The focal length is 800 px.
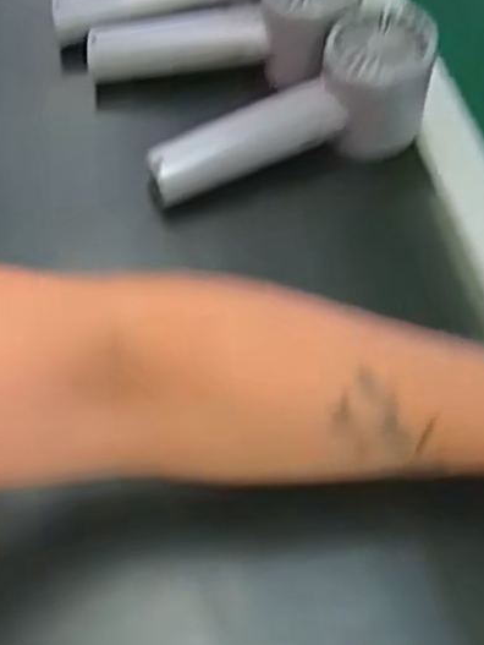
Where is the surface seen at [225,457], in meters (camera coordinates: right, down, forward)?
(-0.007, 0.049, 0.287)

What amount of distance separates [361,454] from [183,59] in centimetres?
29.2

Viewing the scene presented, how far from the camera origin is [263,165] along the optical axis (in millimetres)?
456

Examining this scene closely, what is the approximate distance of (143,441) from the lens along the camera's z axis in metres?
0.27

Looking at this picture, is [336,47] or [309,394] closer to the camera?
[309,394]

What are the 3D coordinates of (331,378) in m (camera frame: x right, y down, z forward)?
(0.030, 0.020, 0.281)

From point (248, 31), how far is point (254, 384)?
0.28 m

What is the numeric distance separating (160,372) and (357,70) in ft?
0.81

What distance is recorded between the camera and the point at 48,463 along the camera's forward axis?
258mm

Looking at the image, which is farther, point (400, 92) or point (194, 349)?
point (400, 92)

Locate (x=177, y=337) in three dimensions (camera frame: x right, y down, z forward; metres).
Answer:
(-0.021, 0.005, 0.258)

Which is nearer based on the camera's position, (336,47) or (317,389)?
(317,389)

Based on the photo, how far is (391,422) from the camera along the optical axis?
29.3cm

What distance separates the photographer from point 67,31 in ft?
1.63

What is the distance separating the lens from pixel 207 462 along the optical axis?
0.29 m

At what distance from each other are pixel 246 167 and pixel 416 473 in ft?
0.66

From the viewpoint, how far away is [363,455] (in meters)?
0.30

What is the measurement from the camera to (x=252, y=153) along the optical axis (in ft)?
1.48

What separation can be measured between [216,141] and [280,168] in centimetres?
3.9

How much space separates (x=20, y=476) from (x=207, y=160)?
0.785ft

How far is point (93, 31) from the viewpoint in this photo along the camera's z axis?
1.603 ft
